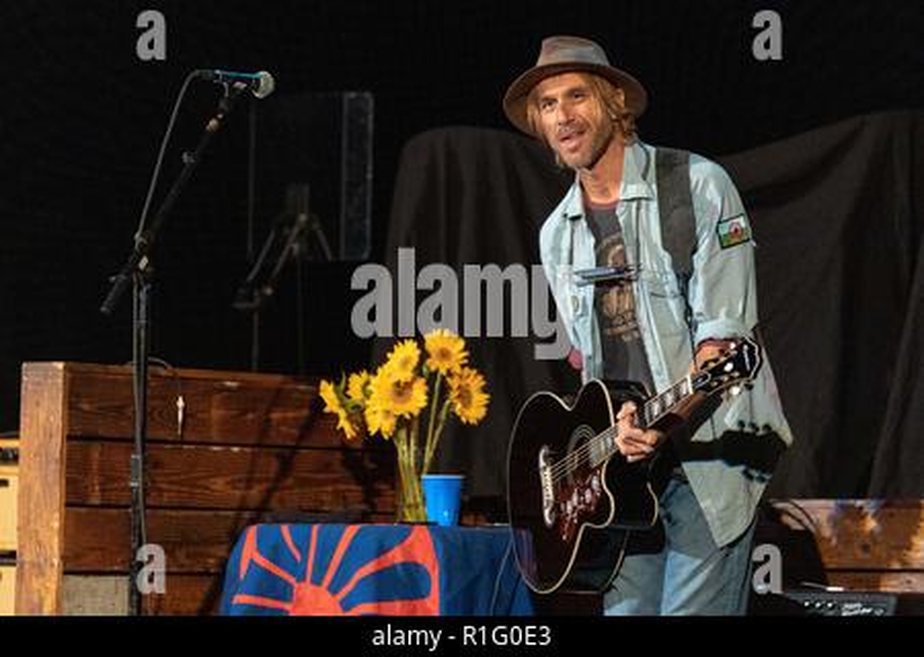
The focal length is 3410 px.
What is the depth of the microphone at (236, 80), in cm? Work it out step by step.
Edges: (202, 78), (275, 80)
Actual size parallel to the image plane ≈ 21.8 cm
Size in the image = sqrt((275 - 202)^2 + (80 - 78)^2) = 73 px
Distance = focal length * actual size / size in the image = 3410 * 21.8 / 73 = 1018.3 cm
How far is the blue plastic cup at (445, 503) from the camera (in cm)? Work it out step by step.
Edges: (442, 473), (442, 526)
Actual size parallel to the image plane ≈ 16.6 cm
Size in the image = 526 - 473 = 53 px
Distance = focal length * actual size / size in the image = 3410 * 16.6 / 53 = 1068.0 cm
